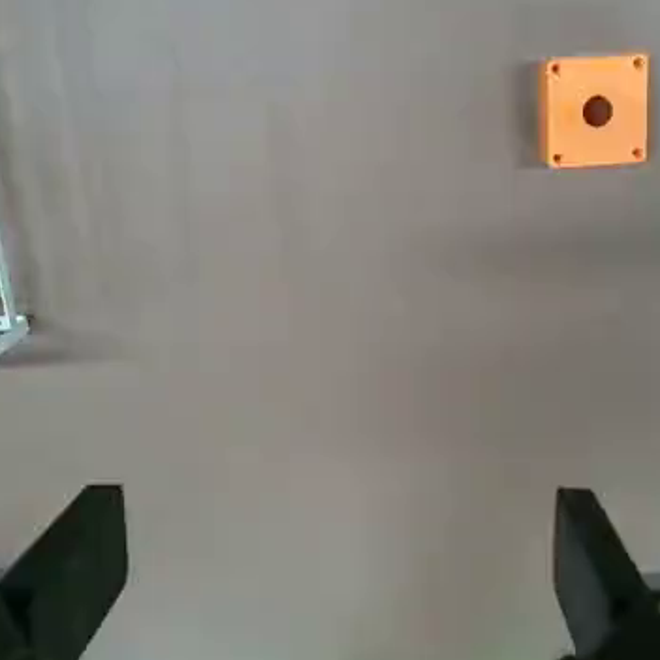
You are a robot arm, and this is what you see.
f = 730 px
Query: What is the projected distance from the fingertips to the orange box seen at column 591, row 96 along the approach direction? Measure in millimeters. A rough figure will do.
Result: 387 millimetres more.
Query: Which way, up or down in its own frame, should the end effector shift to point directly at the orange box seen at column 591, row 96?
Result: It's up.
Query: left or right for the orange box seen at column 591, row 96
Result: My answer: right.
